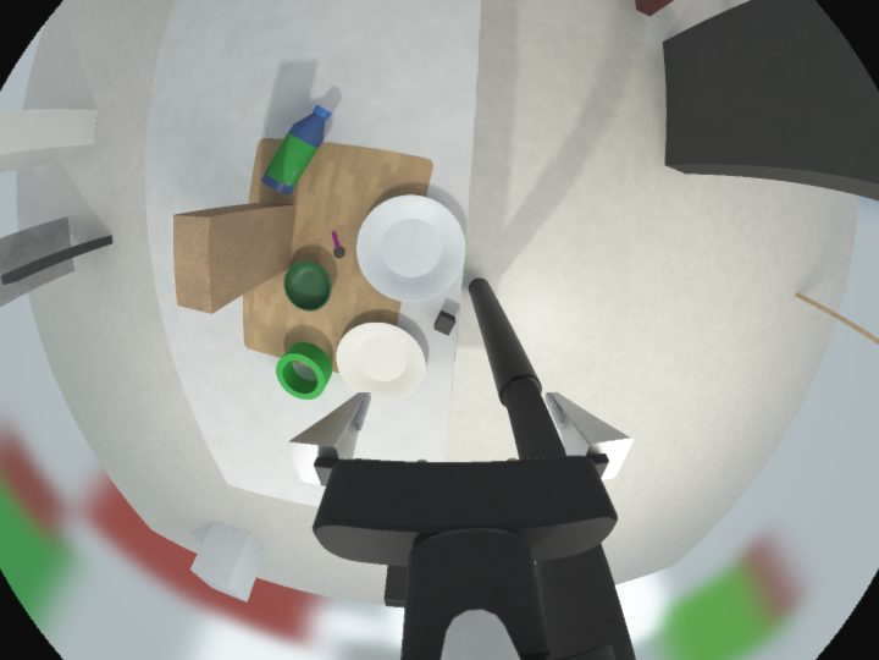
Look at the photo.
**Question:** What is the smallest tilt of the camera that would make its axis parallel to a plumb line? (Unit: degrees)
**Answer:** ~24 deg.

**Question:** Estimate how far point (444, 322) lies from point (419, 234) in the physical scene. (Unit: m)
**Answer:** ~0.15 metres.

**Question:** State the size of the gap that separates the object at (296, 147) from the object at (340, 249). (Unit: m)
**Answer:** ~0.10 metres.

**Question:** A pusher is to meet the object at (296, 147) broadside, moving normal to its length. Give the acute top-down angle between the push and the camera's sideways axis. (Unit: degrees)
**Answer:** ~37 deg.

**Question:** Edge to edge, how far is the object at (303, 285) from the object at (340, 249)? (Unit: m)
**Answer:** ~0.03 metres.

